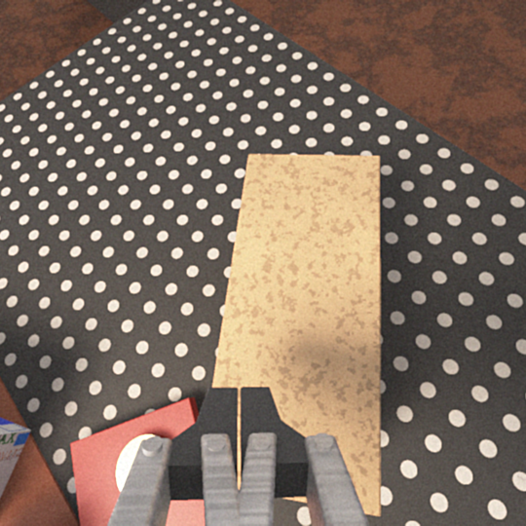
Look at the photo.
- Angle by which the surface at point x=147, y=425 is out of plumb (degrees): 90
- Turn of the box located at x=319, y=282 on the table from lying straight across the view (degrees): 83
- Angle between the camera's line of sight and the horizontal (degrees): 68
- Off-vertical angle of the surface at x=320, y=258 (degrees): 90
